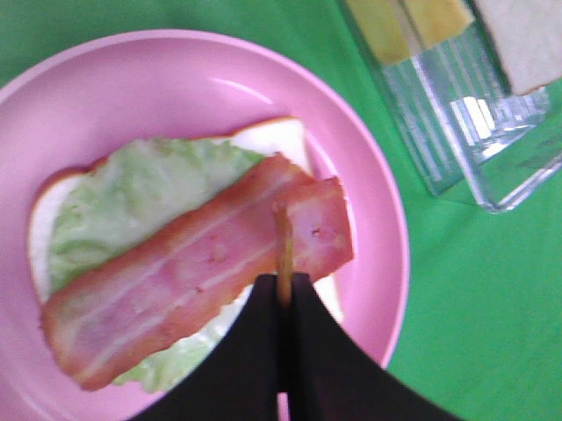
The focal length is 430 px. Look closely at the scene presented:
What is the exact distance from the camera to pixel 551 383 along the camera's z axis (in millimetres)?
316

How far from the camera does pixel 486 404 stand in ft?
0.95

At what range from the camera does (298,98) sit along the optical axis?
0.21m

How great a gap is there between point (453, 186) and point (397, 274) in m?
0.08

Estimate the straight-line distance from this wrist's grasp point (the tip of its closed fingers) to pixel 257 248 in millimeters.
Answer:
75

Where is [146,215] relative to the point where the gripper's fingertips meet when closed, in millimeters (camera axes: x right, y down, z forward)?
(-55, -22, 60)

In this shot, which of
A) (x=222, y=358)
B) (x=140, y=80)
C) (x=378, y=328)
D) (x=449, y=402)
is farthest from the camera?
(x=449, y=402)

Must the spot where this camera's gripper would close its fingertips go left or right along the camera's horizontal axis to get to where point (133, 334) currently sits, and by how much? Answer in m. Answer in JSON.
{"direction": "left", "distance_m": 0.059}

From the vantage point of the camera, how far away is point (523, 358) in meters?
0.30

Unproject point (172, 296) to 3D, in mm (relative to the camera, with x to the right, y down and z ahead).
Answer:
(-44, 44, 180)

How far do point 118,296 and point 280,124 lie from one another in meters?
0.11

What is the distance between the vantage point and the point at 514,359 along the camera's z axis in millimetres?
301

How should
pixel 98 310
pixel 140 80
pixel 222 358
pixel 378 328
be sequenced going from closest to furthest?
pixel 222 358
pixel 98 310
pixel 140 80
pixel 378 328

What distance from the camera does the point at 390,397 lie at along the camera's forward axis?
0.06 m

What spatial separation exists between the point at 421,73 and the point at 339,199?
0.08 m

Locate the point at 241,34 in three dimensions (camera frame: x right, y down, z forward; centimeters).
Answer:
(-2.0, -8.2, 22.8)

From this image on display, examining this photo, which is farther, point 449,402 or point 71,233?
point 449,402

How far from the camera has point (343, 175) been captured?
9.11 inches

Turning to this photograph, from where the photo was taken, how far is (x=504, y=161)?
0.28m

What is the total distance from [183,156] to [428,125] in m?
0.15

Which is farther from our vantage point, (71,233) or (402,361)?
(402,361)

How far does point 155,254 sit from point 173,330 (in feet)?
0.11

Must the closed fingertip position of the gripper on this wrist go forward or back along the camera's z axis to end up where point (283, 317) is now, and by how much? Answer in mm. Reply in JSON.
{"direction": "back", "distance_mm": 23}

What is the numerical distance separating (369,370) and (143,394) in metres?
0.17

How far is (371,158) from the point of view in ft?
0.73

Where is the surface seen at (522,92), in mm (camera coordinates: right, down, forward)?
(163, -66, 293)

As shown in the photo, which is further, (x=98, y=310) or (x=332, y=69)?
(x=332, y=69)
